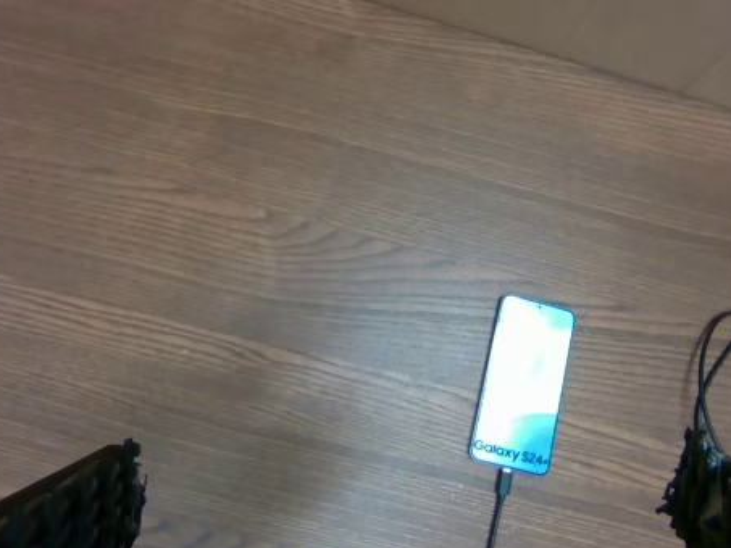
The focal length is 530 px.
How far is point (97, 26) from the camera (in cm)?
51.2
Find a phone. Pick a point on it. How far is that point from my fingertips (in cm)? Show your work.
Where the fingertips would meet: pixel (387, 476), depth ≈ 9.5 cm
Phone: pixel (536, 324), depth ≈ 50.1 cm
Forward = object depth - fingertip depth = 50.1 - 9.5 = 40.6 cm
Right of the fingertips ≈ 13.8 cm
Down from the fingertips ≈ -0.2 cm
Total distance = √(forward² + right² + down²) = √(40.6² + 13.8² + (-0.2)²) = 42.9 cm
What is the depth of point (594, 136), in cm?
56.0
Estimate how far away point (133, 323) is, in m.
0.462
